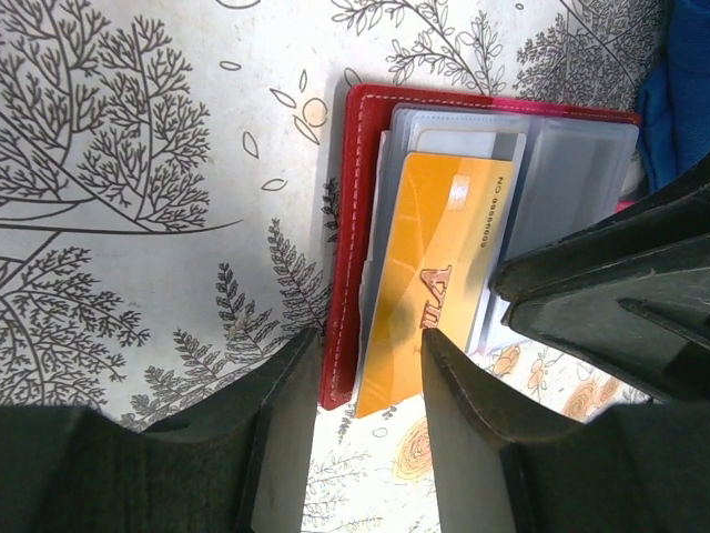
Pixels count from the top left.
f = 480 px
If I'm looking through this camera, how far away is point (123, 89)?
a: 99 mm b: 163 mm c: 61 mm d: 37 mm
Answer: a
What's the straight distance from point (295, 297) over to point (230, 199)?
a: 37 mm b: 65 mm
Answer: a
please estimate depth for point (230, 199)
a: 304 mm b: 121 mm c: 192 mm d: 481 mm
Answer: b
